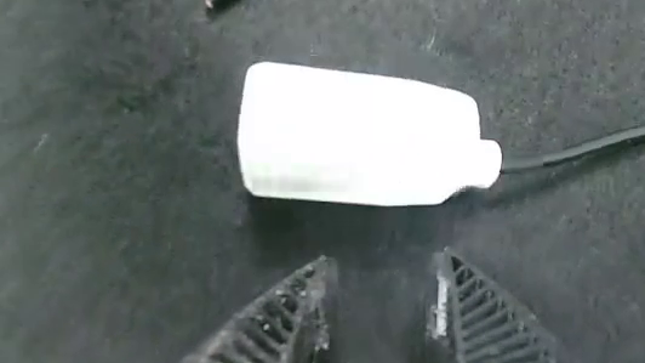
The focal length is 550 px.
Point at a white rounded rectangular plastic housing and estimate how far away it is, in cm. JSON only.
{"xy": [357, 137], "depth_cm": 11.2}
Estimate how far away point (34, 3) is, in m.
0.131
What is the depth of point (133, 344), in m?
0.130
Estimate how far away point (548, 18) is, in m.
0.145
